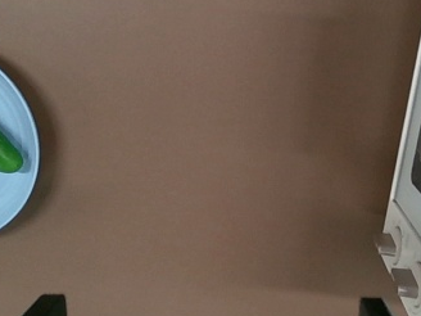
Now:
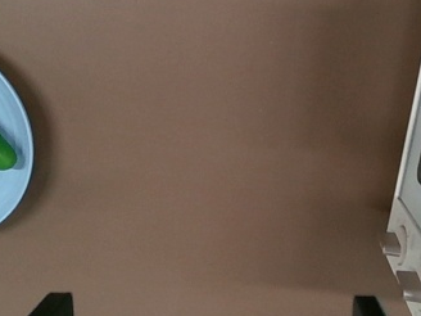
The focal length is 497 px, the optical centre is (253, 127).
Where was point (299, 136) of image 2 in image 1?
[297, 141]
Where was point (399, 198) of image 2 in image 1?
[394, 200]
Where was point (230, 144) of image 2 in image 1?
[230, 148]
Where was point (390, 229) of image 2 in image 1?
[386, 230]
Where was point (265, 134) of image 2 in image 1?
[264, 138]
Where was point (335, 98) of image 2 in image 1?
[332, 104]
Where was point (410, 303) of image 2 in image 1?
[404, 299]
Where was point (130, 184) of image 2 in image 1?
[132, 187]
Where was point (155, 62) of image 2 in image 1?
[159, 68]
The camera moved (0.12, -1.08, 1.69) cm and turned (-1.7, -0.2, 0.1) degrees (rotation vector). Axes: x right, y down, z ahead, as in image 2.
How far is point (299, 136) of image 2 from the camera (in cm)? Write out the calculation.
In image 1: (297, 141)
Lens distortion: small
Corrected for the turn = (297, 141) rotated by (1.7, 0.2, -0.1) degrees = (299, 126)
Disparity in y = 126 − 136 = -10 px
Pixels from centre = 126 − 127 = -1 px
Depth = (focal length × move down − pixels from centre × move ahead) ÷ disparity = (497 × (-1.08) − (-1) × 1.69) ÷ (-10) = (-536.76 − (-1.69)) ÷ (-10) = -535.07 ÷ (-10) = 53.5 cm
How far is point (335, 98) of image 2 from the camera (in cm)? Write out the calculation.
In image 1: (332, 104)
Lens distortion: small
Corrected for the turn = (332, 104) rotated by (1.7, 0.2, -0.1) degrees = (334, 89)
Disparity in y = 89 − 98 = -9 px, too small to triangulate
Depth ≈ 51.7 cm
